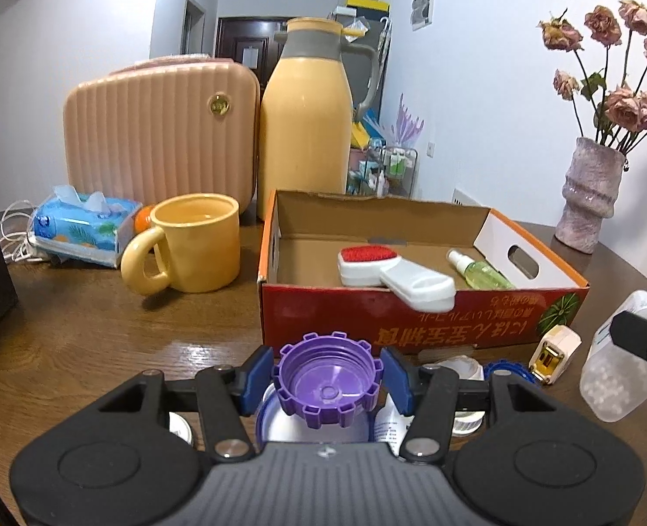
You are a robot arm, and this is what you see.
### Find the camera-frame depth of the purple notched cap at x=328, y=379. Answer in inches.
Somewhere near 6.0 inches.

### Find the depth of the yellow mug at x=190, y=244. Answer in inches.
Somewhere near 11.4 inches.

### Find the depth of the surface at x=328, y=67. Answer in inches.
Somewhere near 15.6 inches.

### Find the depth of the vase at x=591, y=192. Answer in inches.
Somewhere near 19.0 inches.

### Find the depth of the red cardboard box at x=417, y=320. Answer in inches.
Somewhere near 9.5 inches.

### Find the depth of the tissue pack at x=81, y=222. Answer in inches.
Somewhere near 12.0 inches.

